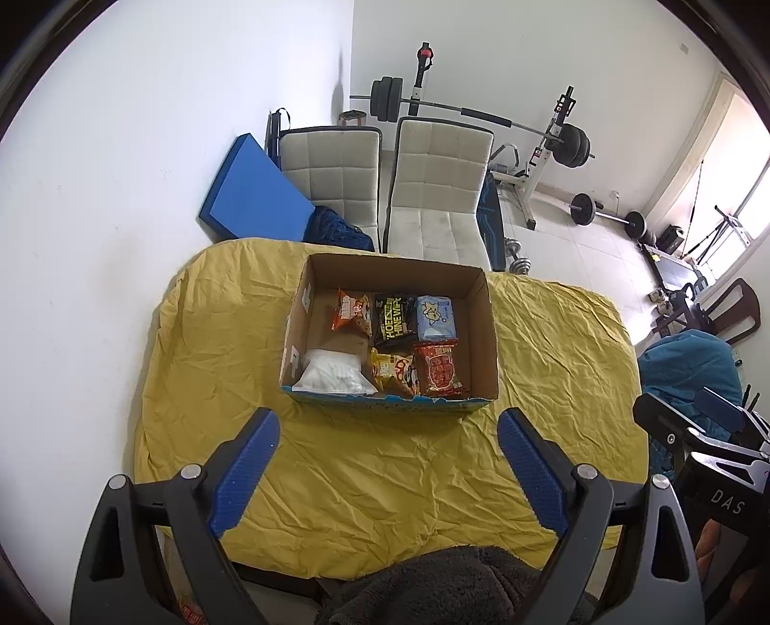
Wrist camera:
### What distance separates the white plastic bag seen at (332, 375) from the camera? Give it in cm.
Estimated at 41.1 centimetres.

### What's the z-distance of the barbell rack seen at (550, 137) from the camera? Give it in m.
That's 1.420 metres.

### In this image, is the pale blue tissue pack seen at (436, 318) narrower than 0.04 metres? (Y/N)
N.

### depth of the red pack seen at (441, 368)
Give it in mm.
About 492 millimetres.

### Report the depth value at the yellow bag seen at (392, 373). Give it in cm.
Its depth is about 47.4 centimetres.

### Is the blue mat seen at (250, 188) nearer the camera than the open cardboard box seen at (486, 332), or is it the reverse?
The open cardboard box is closer to the camera.

